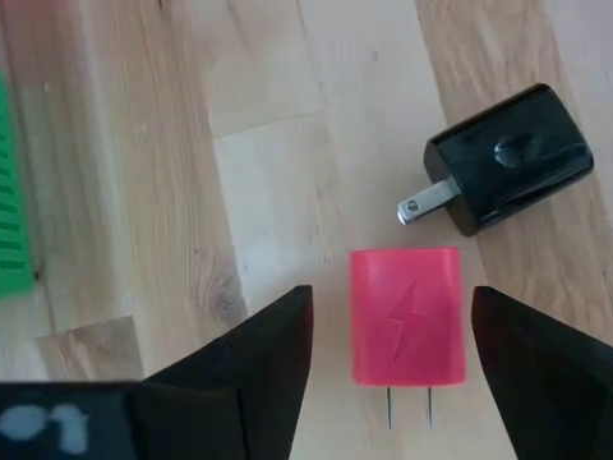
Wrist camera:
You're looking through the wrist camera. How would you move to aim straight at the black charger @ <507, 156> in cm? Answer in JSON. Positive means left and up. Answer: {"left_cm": -3, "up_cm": 4}
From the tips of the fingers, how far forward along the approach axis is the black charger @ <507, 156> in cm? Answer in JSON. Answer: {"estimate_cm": 2}
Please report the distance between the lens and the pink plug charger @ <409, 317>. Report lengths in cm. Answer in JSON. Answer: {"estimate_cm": 11}
